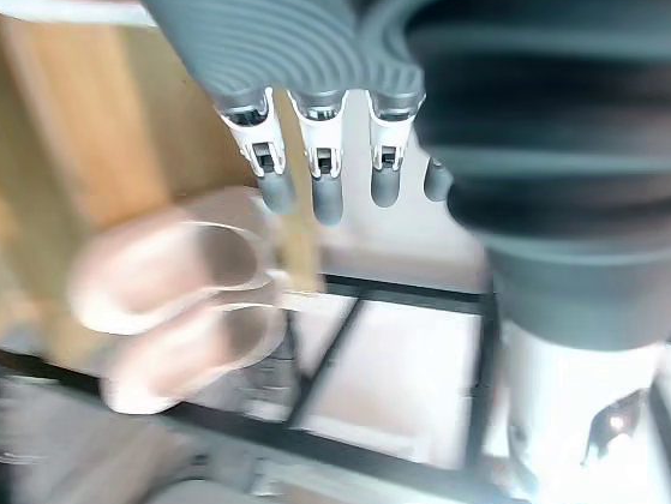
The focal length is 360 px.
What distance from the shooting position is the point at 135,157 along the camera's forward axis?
0.307 meters

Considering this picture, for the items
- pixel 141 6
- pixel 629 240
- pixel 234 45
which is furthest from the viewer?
pixel 141 6

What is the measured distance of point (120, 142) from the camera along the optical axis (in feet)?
0.967

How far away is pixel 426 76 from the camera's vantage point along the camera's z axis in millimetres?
61

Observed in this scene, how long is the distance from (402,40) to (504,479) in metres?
0.320

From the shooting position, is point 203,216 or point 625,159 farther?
point 203,216

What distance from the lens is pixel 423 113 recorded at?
0.065m

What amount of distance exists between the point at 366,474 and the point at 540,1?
319mm

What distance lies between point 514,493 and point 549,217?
0.293 metres

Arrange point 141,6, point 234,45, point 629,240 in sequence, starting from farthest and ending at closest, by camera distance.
point 141,6 → point 234,45 → point 629,240

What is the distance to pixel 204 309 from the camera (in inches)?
13.98

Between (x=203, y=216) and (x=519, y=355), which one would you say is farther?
(x=203, y=216)

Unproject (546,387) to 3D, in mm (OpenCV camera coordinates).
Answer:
(40, 25, 65)

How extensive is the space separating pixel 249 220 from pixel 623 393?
13.38 inches

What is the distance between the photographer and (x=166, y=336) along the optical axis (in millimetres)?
320

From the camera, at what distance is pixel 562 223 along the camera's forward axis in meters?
0.050

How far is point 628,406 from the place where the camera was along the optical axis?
2.52 inches

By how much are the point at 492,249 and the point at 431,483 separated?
0.933ft

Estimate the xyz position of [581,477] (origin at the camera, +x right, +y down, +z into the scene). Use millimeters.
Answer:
(62, 57, 87)

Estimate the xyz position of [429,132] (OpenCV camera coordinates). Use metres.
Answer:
(0.017, -0.021, 0.064)

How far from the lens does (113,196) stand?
0.963 feet

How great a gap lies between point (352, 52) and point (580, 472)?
10.8 centimetres

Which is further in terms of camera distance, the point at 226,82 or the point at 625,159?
the point at 226,82
